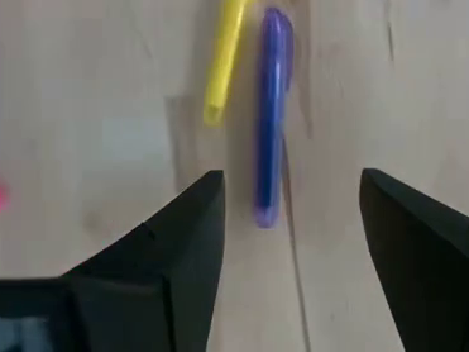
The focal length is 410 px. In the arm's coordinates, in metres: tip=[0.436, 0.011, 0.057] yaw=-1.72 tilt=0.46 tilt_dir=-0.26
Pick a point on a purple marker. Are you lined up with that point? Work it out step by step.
Purple marker: pixel (271, 112)
Where the gripper would land: (279, 181)
Offset right in the image: about -0.003 m
Offset up in the image: about 0.028 m
Image right, in the arm's axes = (cos(yaw), sin(yaw)) = (cos(-1.72), sin(-1.72)) = (-0.149, -0.989)
Image up, in the arm's axes = (-sin(yaw), cos(yaw)) = (0.989, -0.149)
Move = offset right * image right + offset up * image up = -0.003 * (-0.149, -0.989) + 0.028 * (0.989, -0.149) = (0.028, -0.001) m
Target = tip + move = (0.436, 0.011) + (0.028, -0.001) = (0.464, 0.010) m
Length of the move = sqrt(0.028^2 + (-0.001)^2) = 0.028 m
Lined up (within 0.02 m)? 0.028 >= 0.02, so no
